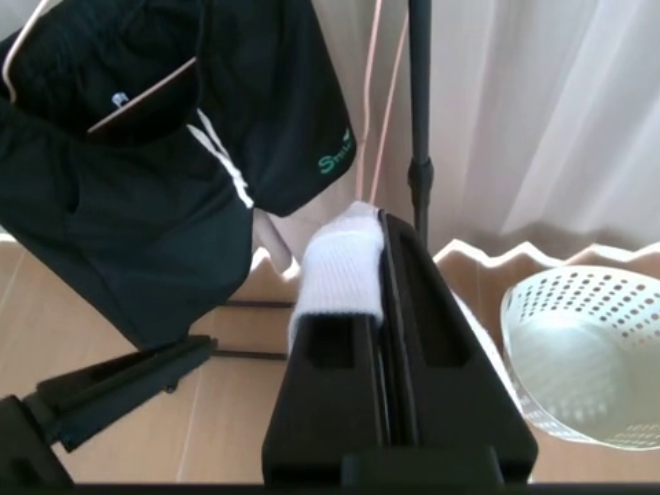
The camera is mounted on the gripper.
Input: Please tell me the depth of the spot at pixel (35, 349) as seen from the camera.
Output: 1.537 m.
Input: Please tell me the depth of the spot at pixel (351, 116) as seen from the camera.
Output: 0.922 m.
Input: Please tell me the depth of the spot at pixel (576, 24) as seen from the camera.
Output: 0.645 m.
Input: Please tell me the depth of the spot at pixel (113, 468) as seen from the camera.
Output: 1.296 m.
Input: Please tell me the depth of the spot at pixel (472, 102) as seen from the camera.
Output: 0.844 m.
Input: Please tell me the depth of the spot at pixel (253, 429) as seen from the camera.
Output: 1.286 m.
